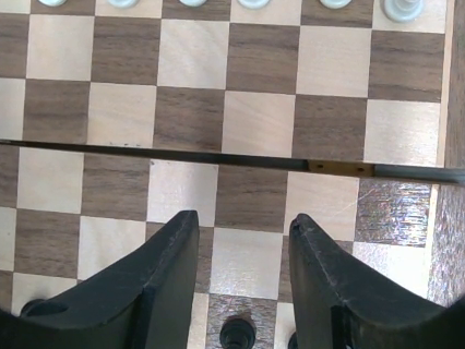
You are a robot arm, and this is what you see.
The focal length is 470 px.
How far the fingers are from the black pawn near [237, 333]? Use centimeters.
about 7.5 cm
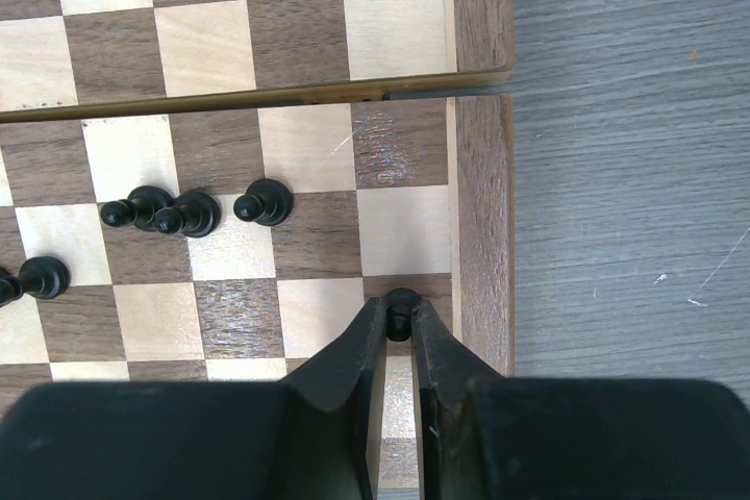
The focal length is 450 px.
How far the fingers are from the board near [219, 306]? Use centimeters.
about 6.5 cm
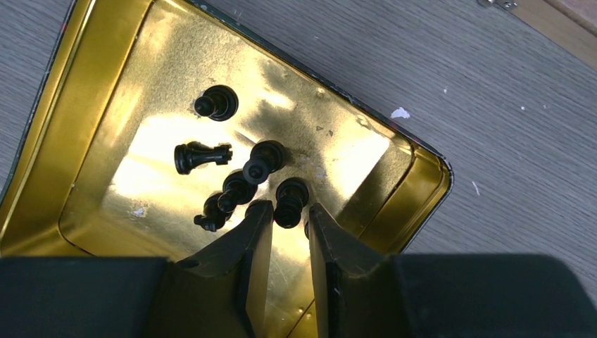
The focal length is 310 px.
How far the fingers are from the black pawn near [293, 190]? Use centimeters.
about 2.2 cm
